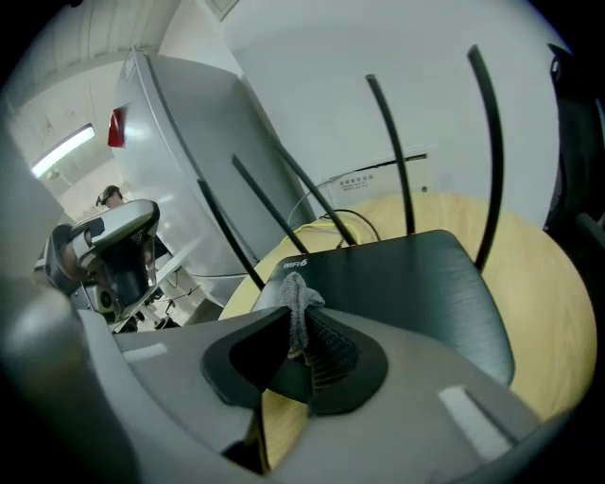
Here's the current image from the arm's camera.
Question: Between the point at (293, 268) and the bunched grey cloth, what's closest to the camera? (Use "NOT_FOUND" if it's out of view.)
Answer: the bunched grey cloth

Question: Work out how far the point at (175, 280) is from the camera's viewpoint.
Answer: 136.9 cm

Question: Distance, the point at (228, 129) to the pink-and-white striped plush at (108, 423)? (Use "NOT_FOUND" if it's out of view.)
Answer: NOT_FOUND

